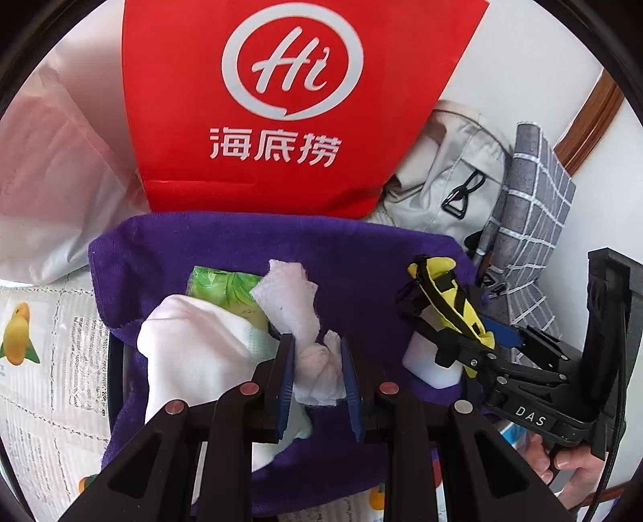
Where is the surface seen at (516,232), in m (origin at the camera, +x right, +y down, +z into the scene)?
(0.204, -0.048, 0.189)

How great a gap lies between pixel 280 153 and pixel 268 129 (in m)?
0.023

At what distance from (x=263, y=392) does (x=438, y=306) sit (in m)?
0.133

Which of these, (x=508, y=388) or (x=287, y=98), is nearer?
(x=508, y=388)

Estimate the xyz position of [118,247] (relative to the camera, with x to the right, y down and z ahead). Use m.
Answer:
(-0.144, -0.022, 0.135)

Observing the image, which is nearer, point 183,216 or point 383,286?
point 183,216

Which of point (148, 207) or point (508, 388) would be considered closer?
point (508, 388)

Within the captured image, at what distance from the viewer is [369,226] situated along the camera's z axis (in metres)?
0.223

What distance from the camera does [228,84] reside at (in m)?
0.108

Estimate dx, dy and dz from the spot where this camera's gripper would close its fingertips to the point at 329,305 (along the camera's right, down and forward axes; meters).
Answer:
(0.010, -0.013, 0.074)

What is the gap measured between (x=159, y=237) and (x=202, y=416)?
146 mm

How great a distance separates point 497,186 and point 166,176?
1.082 feet

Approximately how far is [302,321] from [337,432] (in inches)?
3.69

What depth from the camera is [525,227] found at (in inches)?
7.25

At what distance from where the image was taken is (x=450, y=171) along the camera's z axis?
0.221 m

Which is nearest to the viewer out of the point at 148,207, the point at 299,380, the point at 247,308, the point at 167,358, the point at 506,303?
the point at 167,358

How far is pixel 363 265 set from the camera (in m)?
0.232

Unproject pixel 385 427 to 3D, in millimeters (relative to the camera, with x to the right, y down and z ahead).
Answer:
(21, 45, 64)

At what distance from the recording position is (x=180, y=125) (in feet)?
0.408

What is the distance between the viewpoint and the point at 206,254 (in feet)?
0.591

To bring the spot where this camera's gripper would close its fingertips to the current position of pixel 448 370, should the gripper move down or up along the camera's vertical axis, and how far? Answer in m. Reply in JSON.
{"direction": "down", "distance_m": 0.040}

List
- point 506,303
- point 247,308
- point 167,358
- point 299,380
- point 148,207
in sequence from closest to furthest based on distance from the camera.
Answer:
point 167,358, point 299,380, point 247,308, point 148,207, point 506,303

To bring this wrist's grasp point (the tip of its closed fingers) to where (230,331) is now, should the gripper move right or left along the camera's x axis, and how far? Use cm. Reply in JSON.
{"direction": "left", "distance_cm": 4.5}

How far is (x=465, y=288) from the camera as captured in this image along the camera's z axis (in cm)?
22.5

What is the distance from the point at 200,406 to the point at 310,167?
0.175 m

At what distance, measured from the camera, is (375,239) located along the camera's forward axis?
22.8 cm

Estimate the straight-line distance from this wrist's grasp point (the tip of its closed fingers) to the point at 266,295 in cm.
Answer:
4.0
